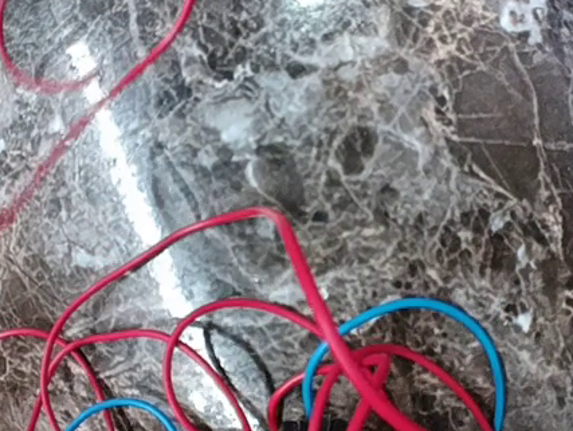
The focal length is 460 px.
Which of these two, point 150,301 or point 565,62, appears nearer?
point 565,62

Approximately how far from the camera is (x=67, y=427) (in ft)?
0.360

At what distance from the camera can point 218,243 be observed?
103 mm

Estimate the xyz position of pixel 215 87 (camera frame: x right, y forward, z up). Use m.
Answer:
(-0.017, 0.102, 0.029)

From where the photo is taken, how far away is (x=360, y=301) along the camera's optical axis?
0.314ft

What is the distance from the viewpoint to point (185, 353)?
0.339ft

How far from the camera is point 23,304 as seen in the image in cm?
11.6

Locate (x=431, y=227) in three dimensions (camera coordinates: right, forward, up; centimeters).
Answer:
(3.0, 9.2, -0.3)

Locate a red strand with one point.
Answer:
(361,407)

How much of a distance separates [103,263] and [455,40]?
0.098 m

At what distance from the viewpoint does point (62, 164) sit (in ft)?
0.369

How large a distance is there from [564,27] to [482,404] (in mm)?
87

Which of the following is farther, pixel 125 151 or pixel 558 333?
pixel 125 151

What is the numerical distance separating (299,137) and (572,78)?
6.3cm

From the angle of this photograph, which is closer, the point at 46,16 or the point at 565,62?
the point at 565,62

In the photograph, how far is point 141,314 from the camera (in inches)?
4.22

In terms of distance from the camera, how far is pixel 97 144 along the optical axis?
11.0cm
